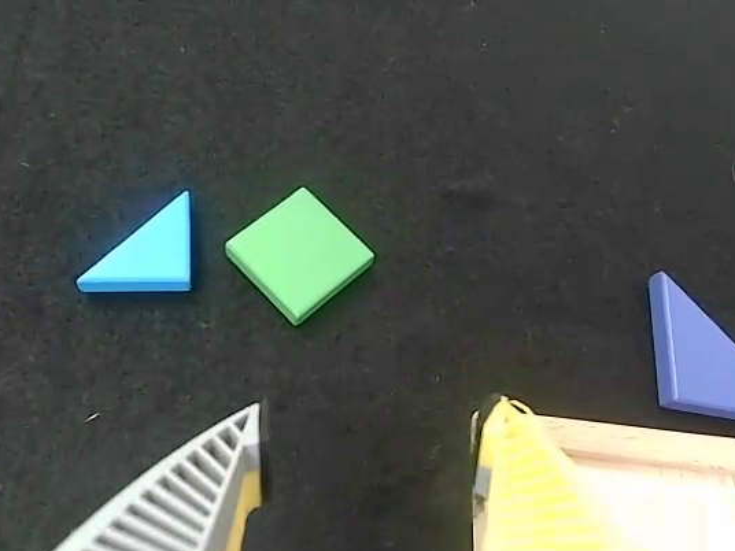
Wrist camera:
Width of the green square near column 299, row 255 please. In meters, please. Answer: Probably around 0.035 m.
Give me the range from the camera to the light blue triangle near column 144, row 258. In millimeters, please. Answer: 194 mm from the camera.
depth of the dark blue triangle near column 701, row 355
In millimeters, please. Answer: I'd say 202 mm.
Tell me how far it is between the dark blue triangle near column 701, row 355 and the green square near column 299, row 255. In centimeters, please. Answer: Around 13.3 cm, point to point.
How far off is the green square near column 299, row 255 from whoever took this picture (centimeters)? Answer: Its depth is about 19.9 cm.
